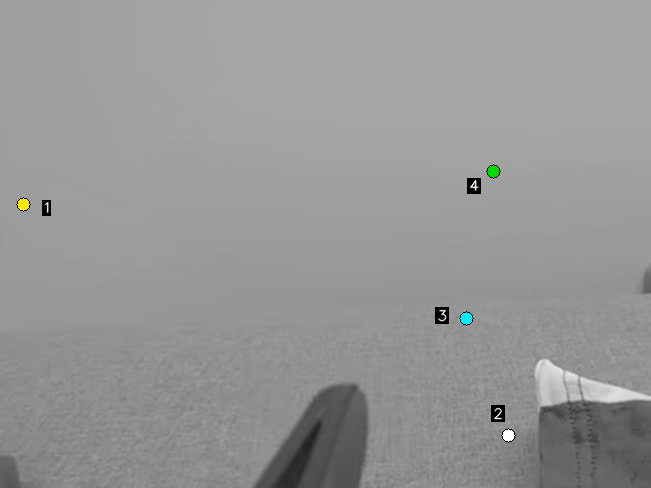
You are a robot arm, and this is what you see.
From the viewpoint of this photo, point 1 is 78.9 centimetres away.
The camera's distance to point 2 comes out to 28.6 centimetres.
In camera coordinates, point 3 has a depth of 39.9 centimetres.
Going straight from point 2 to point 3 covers 11.8 centimetres.
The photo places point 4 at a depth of 70.5 centimetres.
